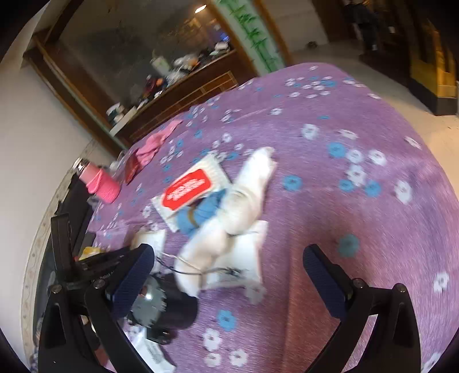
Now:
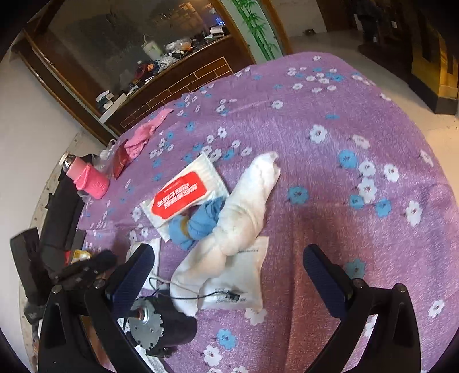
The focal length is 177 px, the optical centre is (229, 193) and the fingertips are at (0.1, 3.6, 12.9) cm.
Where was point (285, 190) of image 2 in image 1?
[280, 180]
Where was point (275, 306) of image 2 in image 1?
[274, 283]
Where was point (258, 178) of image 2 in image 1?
[255, 168]
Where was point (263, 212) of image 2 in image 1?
[261, 198]
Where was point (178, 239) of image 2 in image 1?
[185, 228]
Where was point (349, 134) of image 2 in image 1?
[338, 129]
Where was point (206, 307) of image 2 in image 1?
[208, 288]
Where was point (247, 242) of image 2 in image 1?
[246, 223]
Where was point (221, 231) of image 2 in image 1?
[223, 212]
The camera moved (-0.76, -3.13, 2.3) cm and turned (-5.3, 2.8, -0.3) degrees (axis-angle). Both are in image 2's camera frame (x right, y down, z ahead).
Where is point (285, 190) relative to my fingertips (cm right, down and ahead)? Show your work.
Same point in image 1: (280, 180)
Lens distortion: small
Without the rotation = (280, 180) rotated by (5.3, -2.8, 0.3) degrees = (271, 164)
Disparity in y = 164 - 190 = -26 px
Pixels from centre = 164 - 193 = -29 px
Depth = (focal length · move down - pixels from centre · move ahead) / disparity = (177 · (-3.13) - (-29) · 2.3) / (-26) = (-554.01 - (-66.7)) / (-26) = -487.31 / (-26) = 18.7 cm
Right of the camera ≈ 6.1 cm
Down from the camera ≈ -0.2 cm
Offset = (right, down, depth) - fingertips = (6.1, -0.2, 18.7) - (0.1, 3.6, 12.9) = (6.0, -3.8, 5.8) cm
Between the fingers? no
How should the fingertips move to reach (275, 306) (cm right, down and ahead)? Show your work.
Same point in image 1: (274, 283)
Lens distortion: too large to triangulate
Depth ≈ 13.2 cm
Right of the camera ≈ 4.2 cm
Down from the camera ≈ 10.3 cm
Offset = (right, down, depth) - fingertips = (4.2, 10.3, 13.2) - (0.1, 3.6, 12.9) = (4.1, 6.7, 0.3) cm
Between the fingers? no
